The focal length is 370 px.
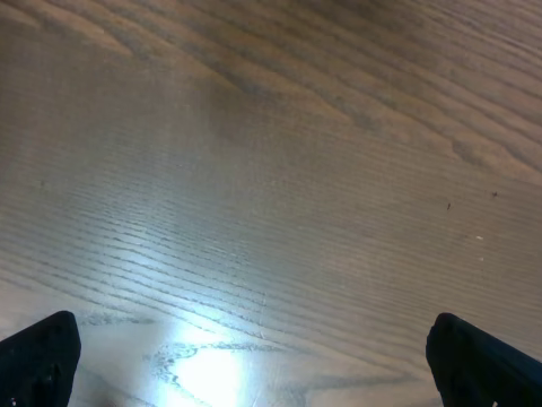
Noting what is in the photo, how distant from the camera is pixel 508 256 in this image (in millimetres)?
303

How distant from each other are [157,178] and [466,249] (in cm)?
24.6

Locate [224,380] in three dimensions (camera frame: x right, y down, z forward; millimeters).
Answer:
(-38, 142, 291)

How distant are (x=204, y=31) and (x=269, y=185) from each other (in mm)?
115

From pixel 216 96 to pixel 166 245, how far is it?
0.11 metres

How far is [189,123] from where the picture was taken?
25.5 centimetres

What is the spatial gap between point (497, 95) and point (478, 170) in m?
0.06

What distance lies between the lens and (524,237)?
0.30 m

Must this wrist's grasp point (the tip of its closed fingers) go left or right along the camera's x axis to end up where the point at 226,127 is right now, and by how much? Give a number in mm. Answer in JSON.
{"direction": "left", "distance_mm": 26}

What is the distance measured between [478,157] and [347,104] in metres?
0.11

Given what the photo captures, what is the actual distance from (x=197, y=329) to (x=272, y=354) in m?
0.06

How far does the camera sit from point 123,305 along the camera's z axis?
27.1 centimetres

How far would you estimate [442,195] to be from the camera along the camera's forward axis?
287 mm

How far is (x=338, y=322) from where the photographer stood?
0.966 ft

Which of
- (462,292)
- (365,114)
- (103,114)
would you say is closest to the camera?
(103,114)

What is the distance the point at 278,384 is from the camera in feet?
0.98

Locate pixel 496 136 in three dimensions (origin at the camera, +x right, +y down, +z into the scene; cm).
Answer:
(17.0, -5.1, 28.5)

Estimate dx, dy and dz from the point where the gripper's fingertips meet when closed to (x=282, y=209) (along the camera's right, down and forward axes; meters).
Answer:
(0.014, -0.029, 0.179)

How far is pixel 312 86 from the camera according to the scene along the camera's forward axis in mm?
261

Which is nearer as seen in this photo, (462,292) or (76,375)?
(76,375)

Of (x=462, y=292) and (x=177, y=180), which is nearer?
(x=177, y=180)

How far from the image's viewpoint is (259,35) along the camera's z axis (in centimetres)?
25.1

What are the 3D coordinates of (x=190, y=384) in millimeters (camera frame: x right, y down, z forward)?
(-65, 145, 288)

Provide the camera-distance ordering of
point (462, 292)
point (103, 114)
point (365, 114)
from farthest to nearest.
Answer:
1. point (462, 292)
2. point (365, 114)
3. point (103, 114)

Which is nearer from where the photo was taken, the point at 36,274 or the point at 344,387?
the point at 36,274

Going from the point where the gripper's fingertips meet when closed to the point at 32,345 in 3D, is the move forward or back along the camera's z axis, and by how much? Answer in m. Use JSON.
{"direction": "back", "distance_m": 0.018}

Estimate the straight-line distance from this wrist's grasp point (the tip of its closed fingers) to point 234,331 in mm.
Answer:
203
